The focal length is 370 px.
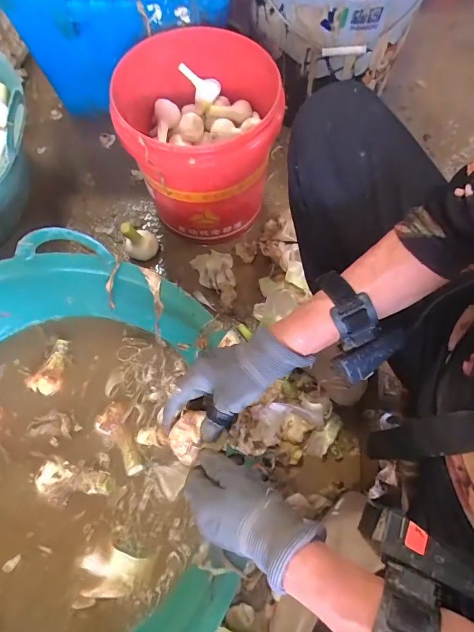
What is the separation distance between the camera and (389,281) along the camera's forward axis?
1.058 feet

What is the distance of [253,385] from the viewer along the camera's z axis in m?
0.331

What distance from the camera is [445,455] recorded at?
30.7cm

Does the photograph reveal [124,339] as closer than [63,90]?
Yes

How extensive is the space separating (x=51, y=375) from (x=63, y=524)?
211 millimetres

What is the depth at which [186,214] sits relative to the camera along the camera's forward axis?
0.683 meters

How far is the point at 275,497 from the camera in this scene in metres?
0.299

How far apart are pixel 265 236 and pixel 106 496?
53.6cm

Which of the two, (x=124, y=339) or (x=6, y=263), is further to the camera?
(x=124, y=339)

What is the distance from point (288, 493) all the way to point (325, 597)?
35.5cm

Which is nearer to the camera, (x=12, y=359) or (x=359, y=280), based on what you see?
(x=359, y=280)

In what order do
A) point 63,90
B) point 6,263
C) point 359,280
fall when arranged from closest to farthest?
point 359,280 < point 6,263 < point 63,90

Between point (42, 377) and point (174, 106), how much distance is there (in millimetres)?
526

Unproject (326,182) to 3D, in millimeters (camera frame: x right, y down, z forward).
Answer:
(94, -140, 393)

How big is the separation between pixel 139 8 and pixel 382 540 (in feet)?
2.742

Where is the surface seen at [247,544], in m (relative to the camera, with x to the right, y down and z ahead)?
(0.008, 0.175, 0.286)

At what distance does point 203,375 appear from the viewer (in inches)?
13.57

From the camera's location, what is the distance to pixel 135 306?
0.581 metres

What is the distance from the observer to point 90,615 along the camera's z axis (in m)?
0.456

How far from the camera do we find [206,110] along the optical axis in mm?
672

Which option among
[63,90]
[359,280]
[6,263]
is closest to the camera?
[359,280]

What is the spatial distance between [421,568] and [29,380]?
55.6 cm

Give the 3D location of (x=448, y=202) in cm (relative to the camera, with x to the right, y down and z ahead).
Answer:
(16.5, -8.8, 29.3)
